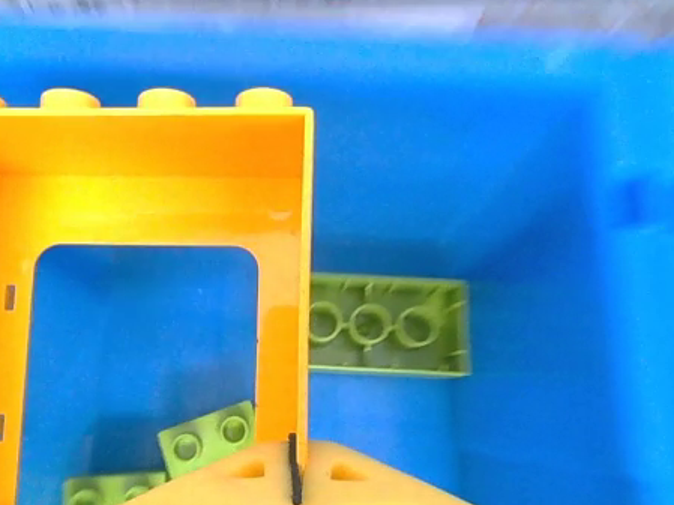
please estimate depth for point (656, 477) 0.109 m
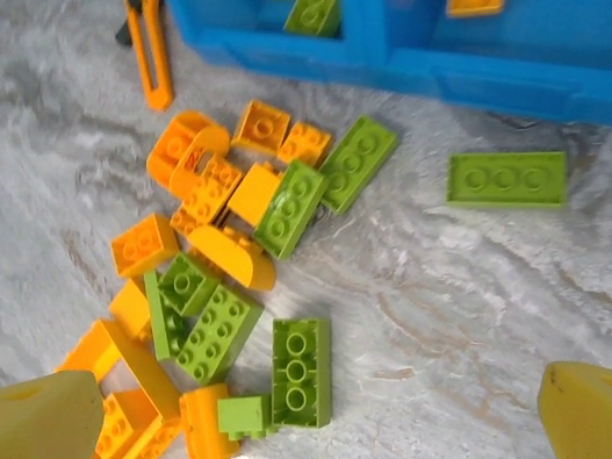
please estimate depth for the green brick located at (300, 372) 0.286 m
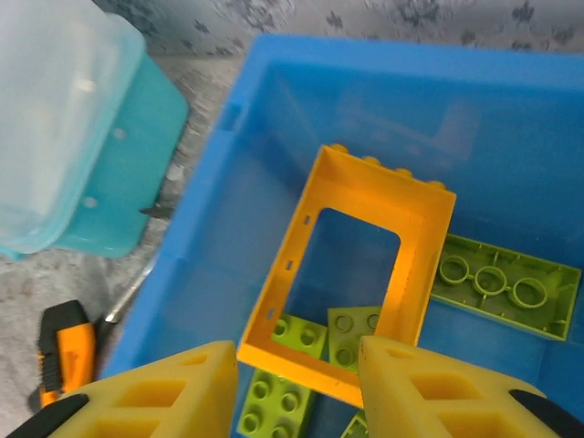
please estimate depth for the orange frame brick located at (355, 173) 0.167 m
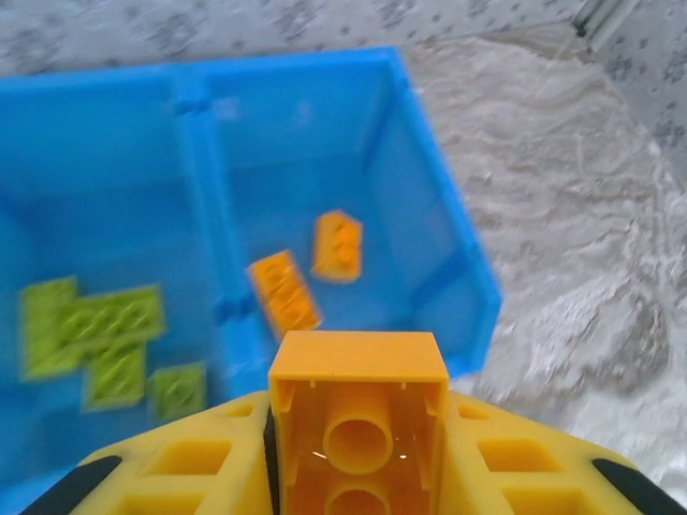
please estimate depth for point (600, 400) 0.355 m
